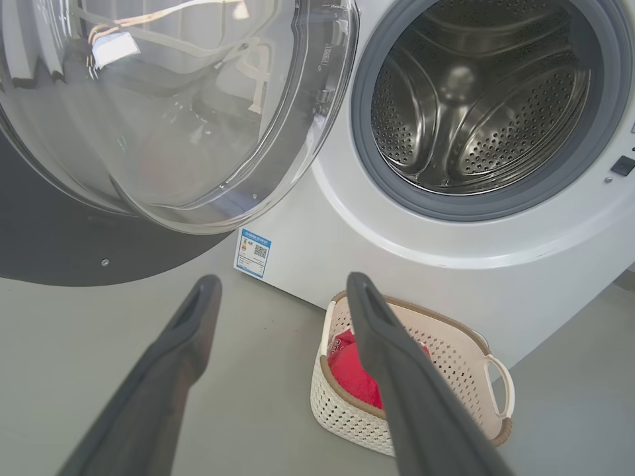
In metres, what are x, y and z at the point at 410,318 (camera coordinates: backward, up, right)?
(-0.588, -0.140, 0.160)

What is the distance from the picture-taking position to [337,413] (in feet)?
1.436

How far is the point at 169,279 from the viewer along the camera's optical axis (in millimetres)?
567

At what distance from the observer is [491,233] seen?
0.509m

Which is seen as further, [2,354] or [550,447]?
[550,447]

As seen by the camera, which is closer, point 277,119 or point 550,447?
point 277,119

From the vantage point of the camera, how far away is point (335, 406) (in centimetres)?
43.1

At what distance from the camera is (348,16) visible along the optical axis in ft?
1.232

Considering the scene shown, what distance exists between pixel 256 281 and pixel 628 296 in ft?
4.043

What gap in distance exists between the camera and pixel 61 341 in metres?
0.424

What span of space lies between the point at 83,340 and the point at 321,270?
1.311 feet

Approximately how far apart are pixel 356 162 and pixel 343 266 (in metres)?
0.188

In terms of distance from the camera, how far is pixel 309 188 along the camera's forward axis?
53.6cm

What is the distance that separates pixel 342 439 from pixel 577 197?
0.466 meters

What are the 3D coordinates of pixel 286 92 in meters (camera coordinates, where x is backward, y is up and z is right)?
(-0.360, 0.165, -0.035)

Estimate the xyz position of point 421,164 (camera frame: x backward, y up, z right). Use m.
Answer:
(-0.777, 0.170, 0.240)

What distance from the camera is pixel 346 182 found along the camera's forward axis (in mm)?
534

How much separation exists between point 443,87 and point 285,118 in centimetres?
46.2

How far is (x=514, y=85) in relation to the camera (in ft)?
2.066

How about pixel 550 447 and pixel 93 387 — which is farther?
pixel 550 447

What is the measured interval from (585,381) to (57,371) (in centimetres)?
103.4
